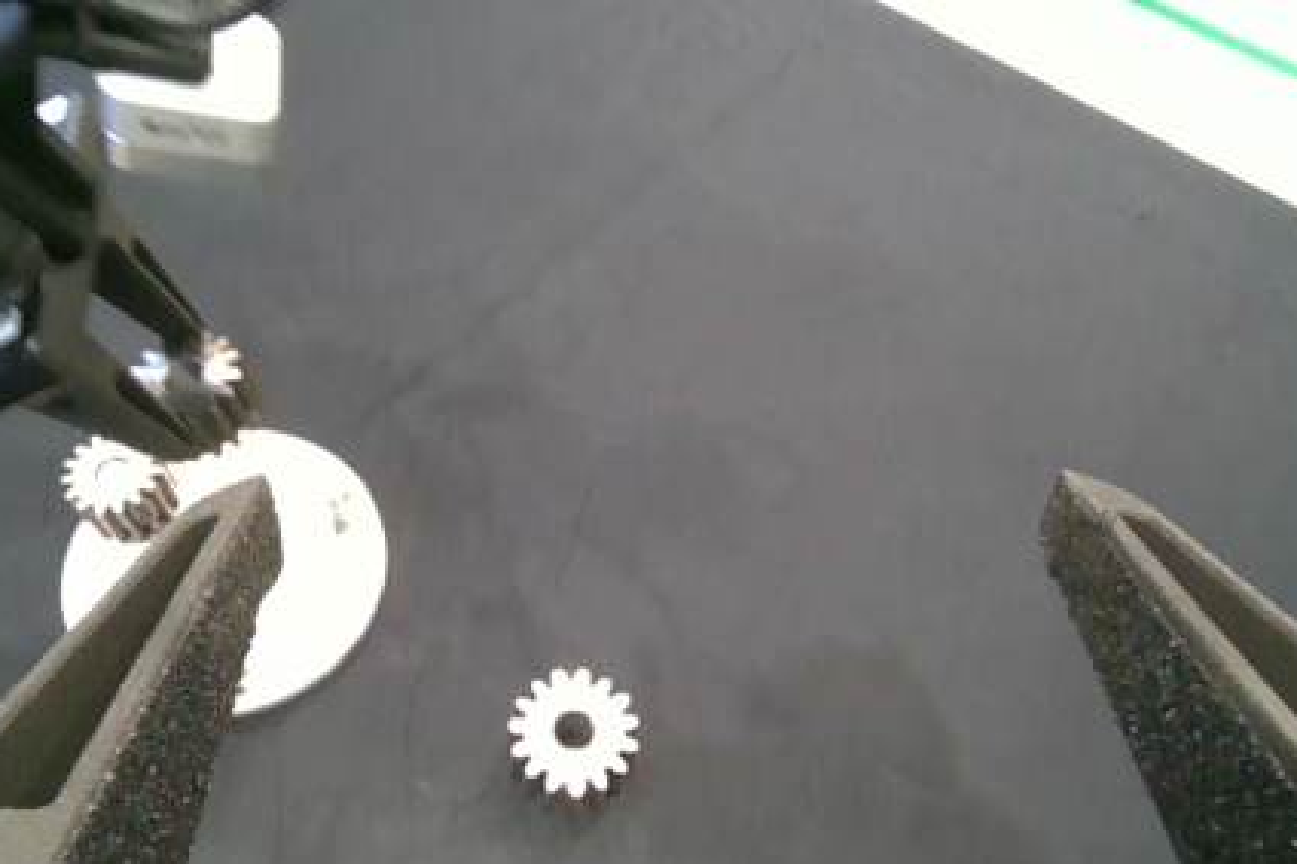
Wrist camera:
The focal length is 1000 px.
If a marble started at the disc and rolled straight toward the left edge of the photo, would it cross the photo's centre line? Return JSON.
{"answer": "no"}
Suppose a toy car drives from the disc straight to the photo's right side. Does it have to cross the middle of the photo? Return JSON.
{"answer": "yes"}
